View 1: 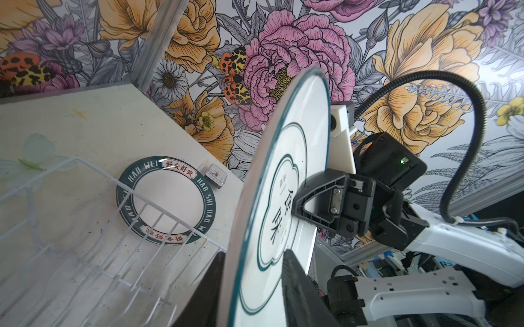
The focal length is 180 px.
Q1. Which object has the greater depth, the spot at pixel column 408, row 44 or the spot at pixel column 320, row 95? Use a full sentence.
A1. Comparing the spot at pixel column 408, row 44 with the spot at pixel column 320, row 95, the object at greater depth is the spot at pixel column 408, row 44.

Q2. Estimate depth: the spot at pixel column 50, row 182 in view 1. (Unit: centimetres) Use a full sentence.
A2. From the lens, the spot at pixel column 50, row 182 in view 1 is about 29.1 centimeters away.

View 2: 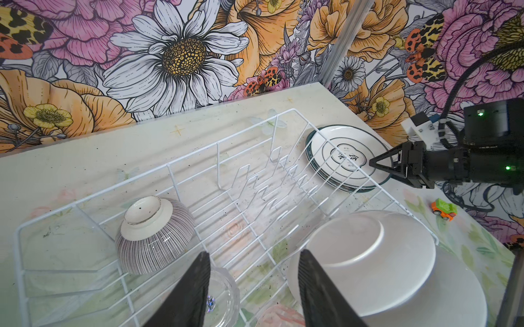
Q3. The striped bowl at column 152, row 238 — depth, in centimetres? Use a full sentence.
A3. From the lens, the striped bowl at column 152, row 238 is about 24.7 centimeters away.

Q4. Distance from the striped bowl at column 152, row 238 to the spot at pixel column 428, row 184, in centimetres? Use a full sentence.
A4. The direct distance between the spot at pixel column 428, row 184 and the striped bowl at column 152, row 238 works out to 50.9 centimeters.

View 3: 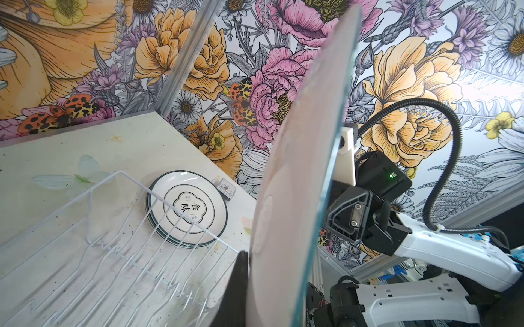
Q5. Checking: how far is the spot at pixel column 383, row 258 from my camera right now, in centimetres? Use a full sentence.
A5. The distance from the camera to the spot at pixel column 383, row 258 is 73.1 centimeters.

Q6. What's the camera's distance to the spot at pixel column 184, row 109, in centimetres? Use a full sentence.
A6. The spot at pixel column 184, row 109 has a depth from the camera of 71.2 centimeters.

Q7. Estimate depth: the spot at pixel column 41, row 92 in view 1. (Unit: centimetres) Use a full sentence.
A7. The z-distance from the camera to the spot at pixel column 41, row 92 in view 1 is 38.6 centimeters.

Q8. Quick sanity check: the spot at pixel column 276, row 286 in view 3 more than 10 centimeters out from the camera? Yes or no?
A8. No.

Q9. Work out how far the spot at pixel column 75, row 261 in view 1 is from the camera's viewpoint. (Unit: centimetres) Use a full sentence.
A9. The spot at pixel column 75, row 261 in view 1 is at a depth of 25.7 centimeters.

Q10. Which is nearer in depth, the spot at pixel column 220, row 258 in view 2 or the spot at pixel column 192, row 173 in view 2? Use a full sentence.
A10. Between the spot at pixel column 220, row 258 in view 2 and the spot at pixel column 192, row 173 in view 2, the one more in the foreground is the spot at pixel column 220, row 258 in view 2.

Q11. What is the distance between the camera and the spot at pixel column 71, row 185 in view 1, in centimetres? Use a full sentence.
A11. The range from the camera to the spot at pixel column 71, row 185 in view 1 is 30.7 centimeters.

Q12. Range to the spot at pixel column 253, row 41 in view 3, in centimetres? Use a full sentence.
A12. The distance between the lens and the spot at pixel column 253, row 41 in view 3 is 57.7 centimeters.

